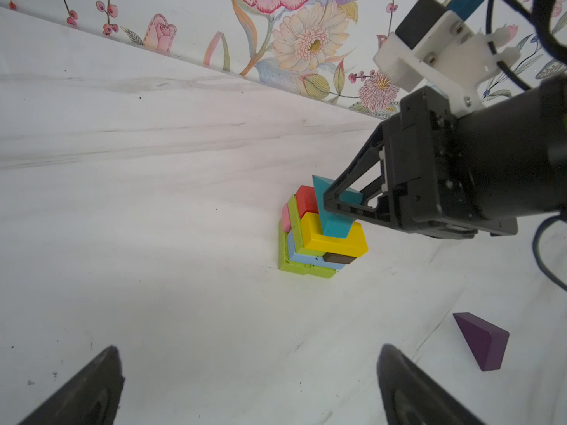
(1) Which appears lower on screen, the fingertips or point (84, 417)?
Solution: Point (84, 417) is lower in the photo.
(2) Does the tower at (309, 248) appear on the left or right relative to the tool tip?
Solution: Right, no doubt.
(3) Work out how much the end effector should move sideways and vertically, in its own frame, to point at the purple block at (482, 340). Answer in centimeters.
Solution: Move 25.4 cm right and 15.5 cm down.
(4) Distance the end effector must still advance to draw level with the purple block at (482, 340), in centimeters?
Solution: It's 13.0 cm.
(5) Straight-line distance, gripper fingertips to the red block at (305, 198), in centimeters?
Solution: 18.8 cm, roughly.
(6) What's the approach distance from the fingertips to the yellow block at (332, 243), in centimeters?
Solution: I'd say 14.0 cm.
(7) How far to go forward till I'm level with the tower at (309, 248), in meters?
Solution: About 0.142 m along the axis.
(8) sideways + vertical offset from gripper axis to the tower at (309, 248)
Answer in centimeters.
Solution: Go 5.7 cm right and 5.0 cm down.
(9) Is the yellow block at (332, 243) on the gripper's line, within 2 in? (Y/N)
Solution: N
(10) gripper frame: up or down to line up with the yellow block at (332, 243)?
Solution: The gripper should go down.
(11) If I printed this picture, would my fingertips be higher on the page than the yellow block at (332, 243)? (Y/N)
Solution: N.
